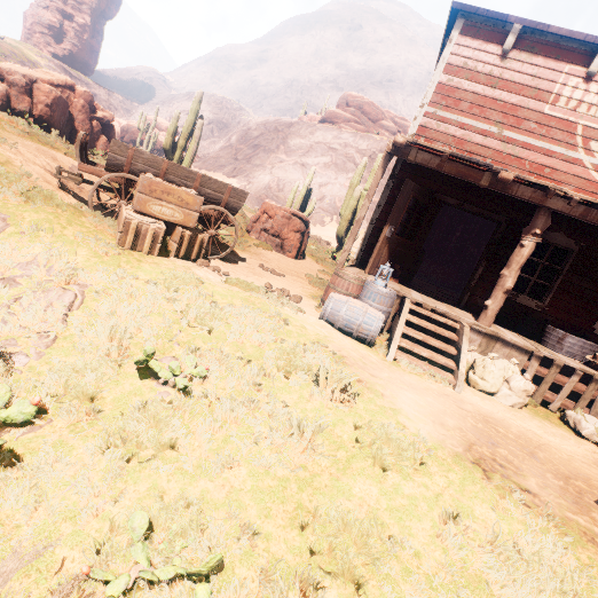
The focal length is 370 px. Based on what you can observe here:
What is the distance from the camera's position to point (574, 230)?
334 inches

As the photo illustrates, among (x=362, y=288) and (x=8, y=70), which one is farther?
(x=8, y=70)

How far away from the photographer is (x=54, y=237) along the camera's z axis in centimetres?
511

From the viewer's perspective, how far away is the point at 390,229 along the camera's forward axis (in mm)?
8140

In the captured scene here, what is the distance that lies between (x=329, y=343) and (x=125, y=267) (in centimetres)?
321

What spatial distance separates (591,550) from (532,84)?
884 cm

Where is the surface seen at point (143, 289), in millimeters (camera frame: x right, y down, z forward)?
(-2149, -136, 4971)

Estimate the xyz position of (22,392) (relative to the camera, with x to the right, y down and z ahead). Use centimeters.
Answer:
(-250, 84, 322)

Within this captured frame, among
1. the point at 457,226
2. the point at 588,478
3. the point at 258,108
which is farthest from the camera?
the point at 258,108

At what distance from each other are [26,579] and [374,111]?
2189 inches

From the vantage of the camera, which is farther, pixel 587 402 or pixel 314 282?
pixel 314 282

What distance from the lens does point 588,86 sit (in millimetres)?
8049

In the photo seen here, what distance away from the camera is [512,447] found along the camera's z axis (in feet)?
16.0

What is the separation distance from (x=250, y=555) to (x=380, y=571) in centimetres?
96

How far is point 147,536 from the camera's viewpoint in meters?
2.55

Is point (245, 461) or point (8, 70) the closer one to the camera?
point (245, 461)

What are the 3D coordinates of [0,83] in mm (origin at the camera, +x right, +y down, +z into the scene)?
(-9169, -6629, 10807)

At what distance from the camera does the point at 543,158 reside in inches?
331

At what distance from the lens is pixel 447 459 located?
13.1 feet

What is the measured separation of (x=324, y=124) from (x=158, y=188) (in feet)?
156

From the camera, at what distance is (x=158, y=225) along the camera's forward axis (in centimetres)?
597

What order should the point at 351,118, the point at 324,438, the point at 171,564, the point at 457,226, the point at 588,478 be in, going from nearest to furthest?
the point at 171,564 → the point at 324,438 → the point at 588,478 → the point at 457,226 → the point at 351,118

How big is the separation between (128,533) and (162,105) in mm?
76311
